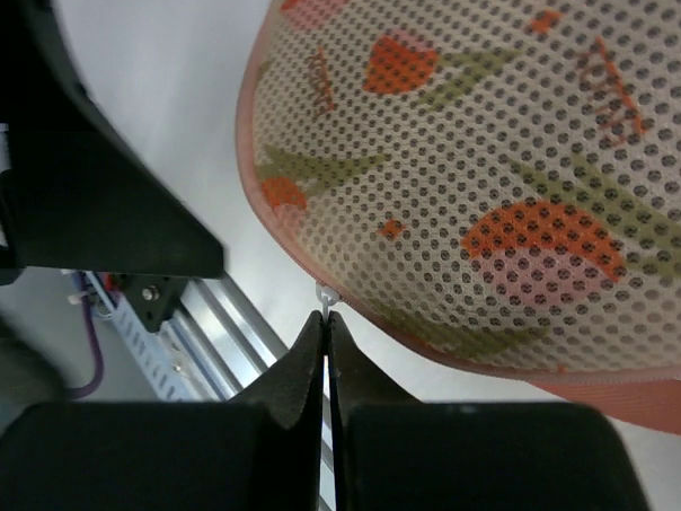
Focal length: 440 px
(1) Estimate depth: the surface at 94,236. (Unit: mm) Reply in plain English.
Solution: The camera is separated from the surface at 94,236 by 153 mm.
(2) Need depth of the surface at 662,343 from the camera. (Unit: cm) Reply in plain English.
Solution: In this image, the depth of the surface at 662,343 is roughly 9.1 cm.
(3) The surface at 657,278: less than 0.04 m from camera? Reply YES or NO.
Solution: NO
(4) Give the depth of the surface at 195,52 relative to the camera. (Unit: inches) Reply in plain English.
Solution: The camera sees the surface at 195,52 at a depth of 10.0 in.
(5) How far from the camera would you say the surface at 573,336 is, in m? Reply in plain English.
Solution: The camera is separated from the surface at 573,336 by 0.097 m.
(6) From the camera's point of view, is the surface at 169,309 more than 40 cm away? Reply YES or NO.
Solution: NO
